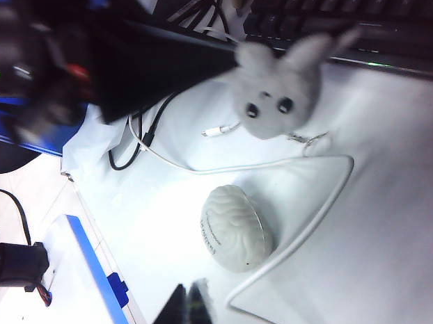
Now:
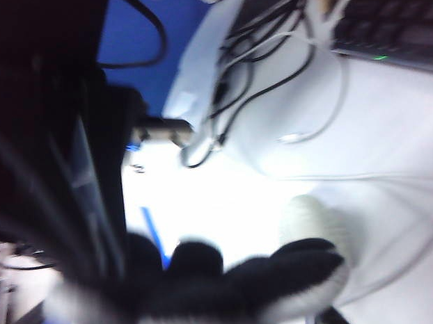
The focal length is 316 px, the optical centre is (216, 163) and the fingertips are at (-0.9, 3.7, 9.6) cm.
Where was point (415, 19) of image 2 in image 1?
[314, 11]
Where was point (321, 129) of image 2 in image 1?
[241, 121]
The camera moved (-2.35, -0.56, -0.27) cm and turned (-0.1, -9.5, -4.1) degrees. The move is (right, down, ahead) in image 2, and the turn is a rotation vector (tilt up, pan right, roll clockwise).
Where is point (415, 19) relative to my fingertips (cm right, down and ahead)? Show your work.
Same point in image 1: (314, 11)
Lens distortion: small
Without the rotation = (314, 11) rotated by (0.1, 9.5, 4.1) degrees = (387, 9)
Parallax in x = 387 − 415 = -28 px
Pixels from centre = 387 − 216 = 171 px
Depth = (focal length × move right − pixels from centre × move ahead) / parallax = (316 × (-2.35) − 171 × (-0.27)) / (-28) = (-742.6 − (-46.17)) / (-28) = -696.43 / (-28) = 24.9 cm
Right of the camera = (x − centre x) × depth / focal length = (415 − 216) × 24.9 / 316 = 15.7 cm
Down from the camera = (y − centre y) × depth / focal length = (19 − 163) × 24.9 / 316 = -11.3 cm
From the fingertips = (right, down, depth) − fingertips = (15.7, -11.3, 24.9) − (-0.9, 3.7, 9.6) = (16.6, -15.0, 15.3) cm
Would closing now pinch that exact spot? no
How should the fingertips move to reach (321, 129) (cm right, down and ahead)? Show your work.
Same point in image 1: (241, 121)
Lens distortion: small
Without the rotation = (241, 121) rotated by (0.1, 9.5, 4.1) degrees = (298, 123)
Parallax in x = 298 − 321 = -23 px
Pixels from centre = 298 − 216 = 82 px
Depth = (focal length × move right − pixels from centre × move ahead) / parallax = (316 × (-2.35) − 82 × (-0.27)) / (-23) = (-742.6 − (-22.14)) / (-23) = -720.46 / (-23) = 31.3 cm
Right of the camera = (x − centre x) × depth / focal length = (321 − 216) × 31.3 / 316 = 10.4 cm
Down from the camera = (y − centre y) × depth / focal length = (129 − 163) × 31.3 / 316 = -3.4 cm
From the fingertips = (right, down, depth) − fingertips = (10.4, -3.4, 31.3) − (-0.9, 3.7, 9.6) = (11.3, -7.1, 21.7) cm
Would closing now pinch that exact spot? no
